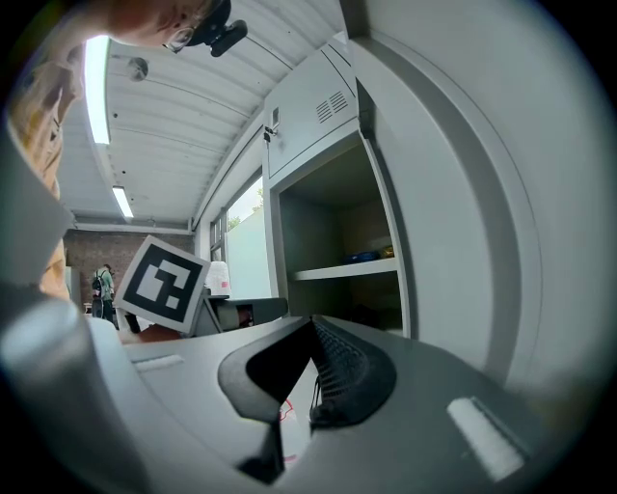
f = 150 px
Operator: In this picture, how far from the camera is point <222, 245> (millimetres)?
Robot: 2653 millimetres
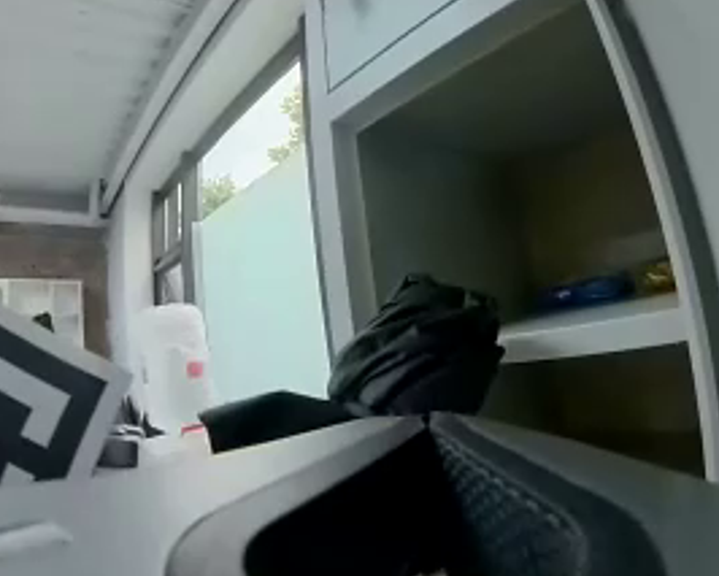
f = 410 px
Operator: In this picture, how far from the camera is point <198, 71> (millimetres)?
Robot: 1954 millimetres
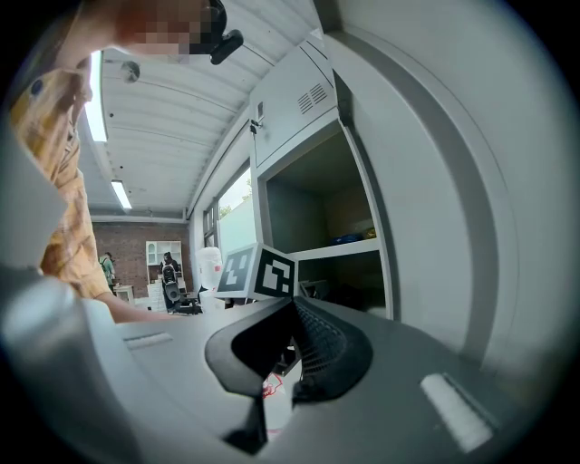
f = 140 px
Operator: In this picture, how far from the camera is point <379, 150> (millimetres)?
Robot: 130 millimetres
